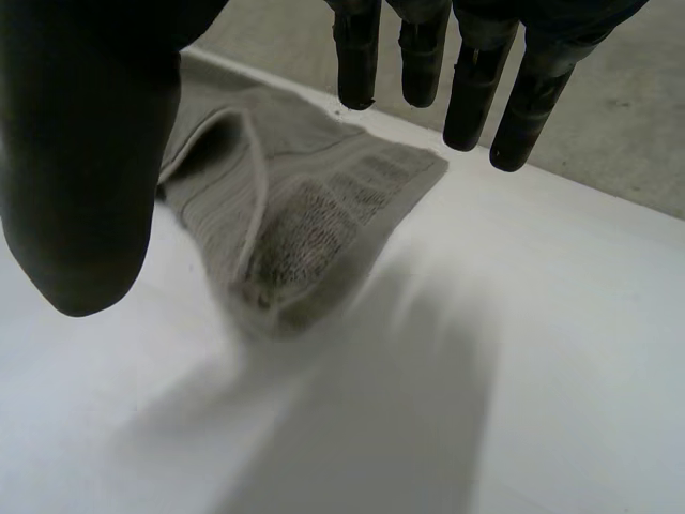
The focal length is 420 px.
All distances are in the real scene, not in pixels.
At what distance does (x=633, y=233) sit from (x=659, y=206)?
125mm

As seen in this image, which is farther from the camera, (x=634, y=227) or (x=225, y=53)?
(x=225, y=53)

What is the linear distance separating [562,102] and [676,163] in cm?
16.1

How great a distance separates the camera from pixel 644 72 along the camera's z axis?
512mm

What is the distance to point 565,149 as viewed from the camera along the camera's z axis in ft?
1.902

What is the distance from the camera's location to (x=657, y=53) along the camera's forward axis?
19.67 inches

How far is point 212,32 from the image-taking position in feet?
2.422

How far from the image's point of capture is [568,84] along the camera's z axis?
54.9cm

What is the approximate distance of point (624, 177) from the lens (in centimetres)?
56.3

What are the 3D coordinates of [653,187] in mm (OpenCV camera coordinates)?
(418, -87, 554)

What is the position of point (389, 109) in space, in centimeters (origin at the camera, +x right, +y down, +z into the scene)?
(7.9, -22.6, 66.1)

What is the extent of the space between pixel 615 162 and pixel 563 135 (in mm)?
76

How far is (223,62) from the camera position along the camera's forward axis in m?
0.712

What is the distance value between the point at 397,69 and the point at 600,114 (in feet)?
0.935

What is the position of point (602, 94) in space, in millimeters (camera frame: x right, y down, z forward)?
(340, -205, 538)

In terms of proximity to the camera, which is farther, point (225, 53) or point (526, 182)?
point (225, 53)

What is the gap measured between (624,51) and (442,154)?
24.9 centimetres

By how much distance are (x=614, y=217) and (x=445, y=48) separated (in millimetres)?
319

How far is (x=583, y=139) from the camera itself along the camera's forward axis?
567 mm

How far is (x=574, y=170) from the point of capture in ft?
1.922
